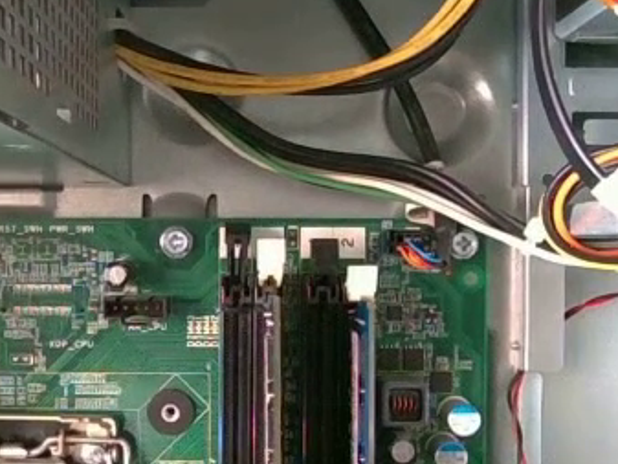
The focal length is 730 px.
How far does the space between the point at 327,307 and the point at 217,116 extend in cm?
5.3

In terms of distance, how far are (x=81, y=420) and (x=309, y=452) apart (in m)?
0.058

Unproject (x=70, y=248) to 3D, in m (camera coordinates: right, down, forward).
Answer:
(-0.061, 0.004, 0.181)

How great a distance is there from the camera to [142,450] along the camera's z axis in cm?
18.0

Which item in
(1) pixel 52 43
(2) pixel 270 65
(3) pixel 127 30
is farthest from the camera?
(2) pixel 270 65

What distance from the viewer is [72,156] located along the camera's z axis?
0.130 meters

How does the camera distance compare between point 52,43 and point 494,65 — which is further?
point 494,65

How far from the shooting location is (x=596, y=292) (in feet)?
0.671

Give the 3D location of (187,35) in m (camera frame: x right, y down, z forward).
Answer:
(-0.033, -0.053, 0.194)

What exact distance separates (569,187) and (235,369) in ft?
0.276

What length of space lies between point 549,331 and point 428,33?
0.285 feet

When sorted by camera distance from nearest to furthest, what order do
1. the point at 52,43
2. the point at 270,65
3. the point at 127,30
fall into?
the point at 52,43
the point at 127,30
the point at 270,65

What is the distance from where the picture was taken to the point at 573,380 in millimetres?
204

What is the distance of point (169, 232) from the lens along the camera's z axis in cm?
18.2

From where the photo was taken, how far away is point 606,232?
0.528 feet

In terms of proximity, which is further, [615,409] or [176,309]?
[615,409]

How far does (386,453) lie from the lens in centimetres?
17.7

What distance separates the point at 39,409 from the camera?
7.00 inches

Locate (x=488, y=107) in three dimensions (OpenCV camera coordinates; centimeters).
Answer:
(4.7, -3.3, 20.1)

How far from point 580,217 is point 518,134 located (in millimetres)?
42

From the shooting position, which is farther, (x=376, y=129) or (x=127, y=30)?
(x=376, y=129)

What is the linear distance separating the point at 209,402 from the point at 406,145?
0.084 m

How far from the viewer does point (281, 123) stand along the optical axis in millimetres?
192
